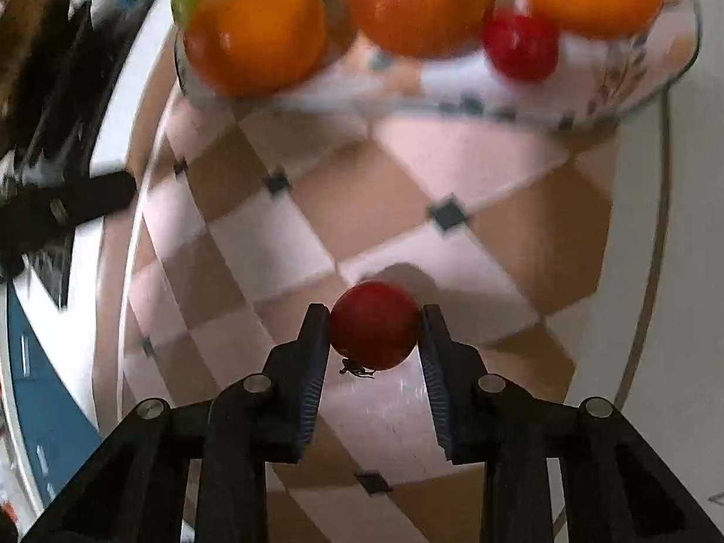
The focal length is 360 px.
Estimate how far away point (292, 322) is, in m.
0.16
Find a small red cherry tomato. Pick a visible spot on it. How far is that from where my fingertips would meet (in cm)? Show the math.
Where the fingertips would meet: at (375, 322), depth ~ 12.9 cm
Small red cherry tomato: at (376, 326), depth ~ 11.6 cm
Ahead = object depth - fingertip depth = 11.6 - 12.9 = -1.3 cm
Right of the fingertips ~ 0.0 cm
Down from the fingertips ~ -0.3 cm
Total distance = sqrt(ahead**2 + right**2 + down**2) = sqrt((-1.3)**2 + 0.0**2 + (-0.3)**2) = 1.3 cm
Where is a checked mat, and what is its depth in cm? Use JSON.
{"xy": [434, 177], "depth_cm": 14.2}
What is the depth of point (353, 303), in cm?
12.0
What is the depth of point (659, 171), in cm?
10.7
